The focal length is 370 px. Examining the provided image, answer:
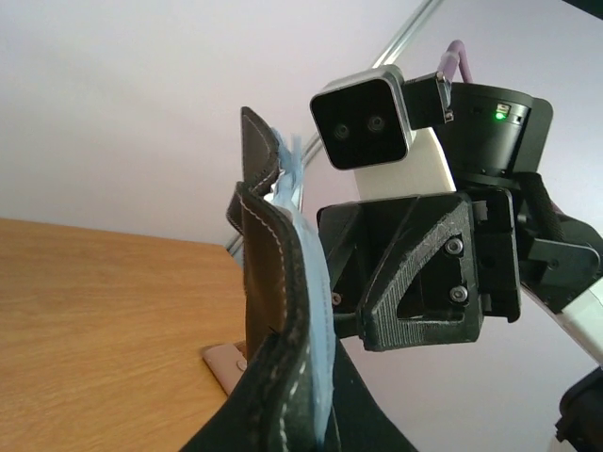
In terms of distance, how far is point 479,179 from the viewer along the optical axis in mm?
232

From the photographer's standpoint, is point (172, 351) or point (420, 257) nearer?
point (420, 257)

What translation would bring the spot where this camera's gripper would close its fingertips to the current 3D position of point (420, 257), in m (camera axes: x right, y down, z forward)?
(0.046, -0.021, 0.045)

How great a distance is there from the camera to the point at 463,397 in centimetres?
74.6

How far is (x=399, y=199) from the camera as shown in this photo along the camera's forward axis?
0.179 m

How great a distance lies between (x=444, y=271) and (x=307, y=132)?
80.6 cm

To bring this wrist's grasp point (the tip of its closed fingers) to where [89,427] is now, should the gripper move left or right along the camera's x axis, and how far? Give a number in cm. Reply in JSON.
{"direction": "left", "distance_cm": 23.2}

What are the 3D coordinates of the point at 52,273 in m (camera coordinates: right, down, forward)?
(-0.364, 0.074, 0.540)

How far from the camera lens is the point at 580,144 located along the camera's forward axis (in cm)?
69.5

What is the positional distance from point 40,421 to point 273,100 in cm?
64.9

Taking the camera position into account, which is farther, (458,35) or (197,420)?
(458,35)

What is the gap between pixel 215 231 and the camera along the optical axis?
37.68 inches

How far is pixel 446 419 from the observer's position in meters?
0.755

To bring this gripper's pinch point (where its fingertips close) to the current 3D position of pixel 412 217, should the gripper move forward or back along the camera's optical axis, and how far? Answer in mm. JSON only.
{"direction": "forward", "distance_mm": 61}

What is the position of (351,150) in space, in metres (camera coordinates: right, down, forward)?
(0.027, -0.037, 0.188)

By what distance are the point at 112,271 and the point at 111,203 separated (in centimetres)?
13.5

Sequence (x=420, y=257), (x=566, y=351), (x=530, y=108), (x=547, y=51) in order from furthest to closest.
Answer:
1. (x=547, y=51)
2. (x=566, y=351)
3. (x=530, y=108)
4. (x=420, y=257)

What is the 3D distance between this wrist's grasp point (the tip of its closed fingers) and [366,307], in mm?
33

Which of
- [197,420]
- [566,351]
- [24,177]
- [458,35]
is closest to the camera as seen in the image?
[197,420]

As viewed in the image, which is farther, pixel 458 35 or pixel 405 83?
pixel 458 35

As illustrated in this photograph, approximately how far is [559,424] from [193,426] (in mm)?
440

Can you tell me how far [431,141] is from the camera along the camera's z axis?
0.597 ft

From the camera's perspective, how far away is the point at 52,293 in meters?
0.513

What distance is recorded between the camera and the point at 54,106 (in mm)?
511

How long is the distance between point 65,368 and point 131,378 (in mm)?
83

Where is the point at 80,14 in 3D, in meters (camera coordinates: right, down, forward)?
(-0.274, -0.262, 0.459)

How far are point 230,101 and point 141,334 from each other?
1.456 feet
